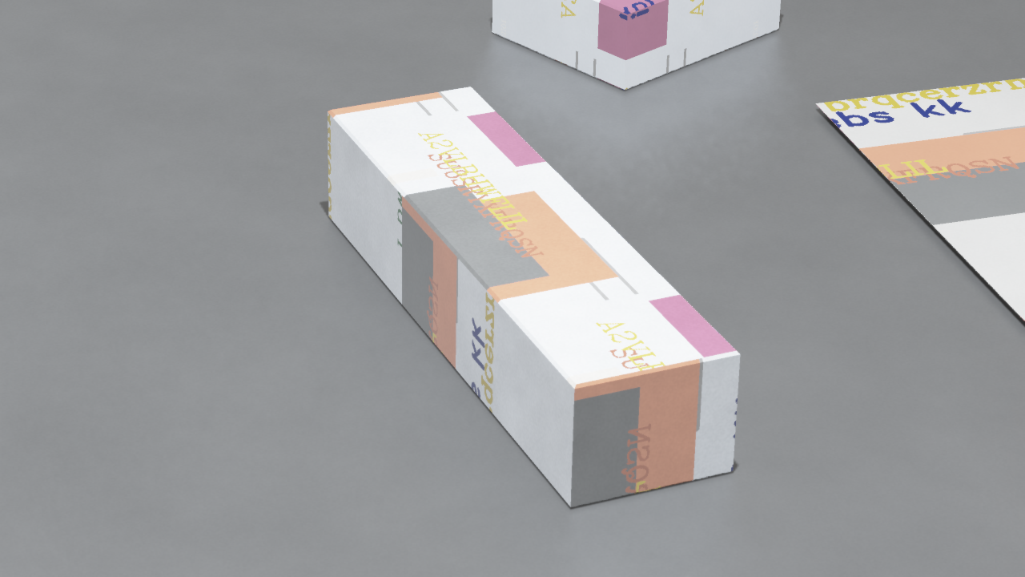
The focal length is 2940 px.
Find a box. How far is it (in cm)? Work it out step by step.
Location: (533, 296)
Edge pixels: (448, 359), (609, 224)
Span in the image = √((609 − 448)² + (359 − 224)²) = 210 px
Real span ≈ 5.9 cm
Depth = focal length × real span / span in the image = 2940 × 5.9 / 210 = 82.6 cm
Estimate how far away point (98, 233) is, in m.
0.892
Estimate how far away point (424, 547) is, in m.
0.745
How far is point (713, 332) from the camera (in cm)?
77.0
